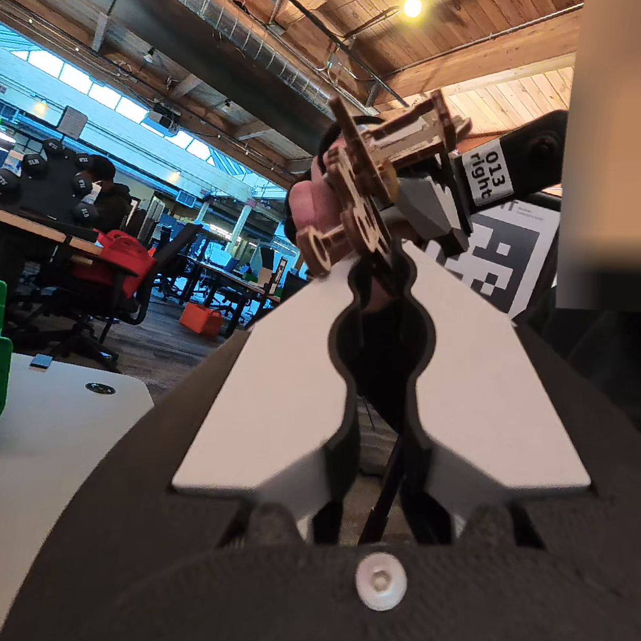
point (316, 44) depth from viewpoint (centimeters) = 411.4
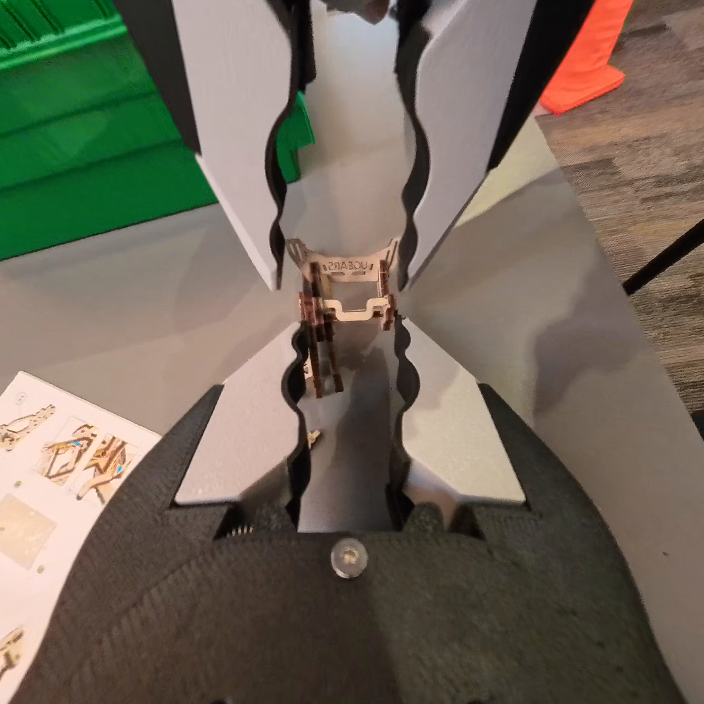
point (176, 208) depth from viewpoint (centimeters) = 22.9
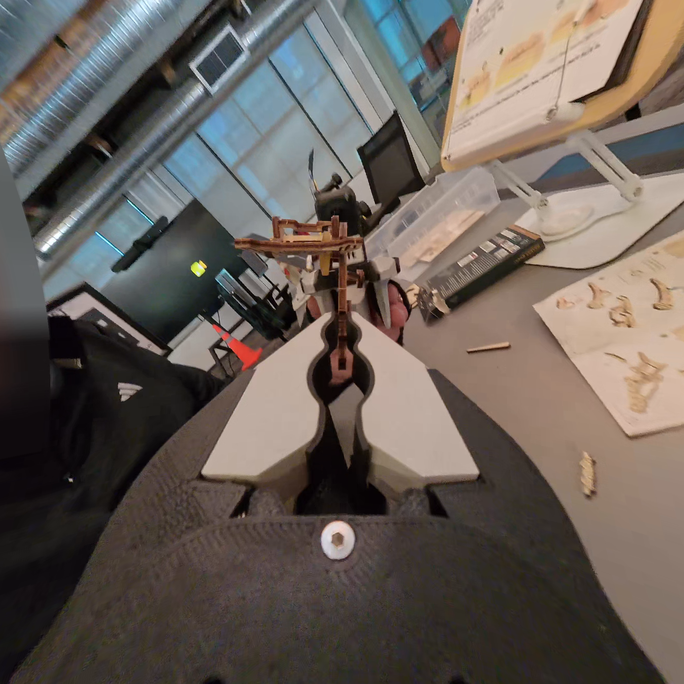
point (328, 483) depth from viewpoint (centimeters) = 38.8
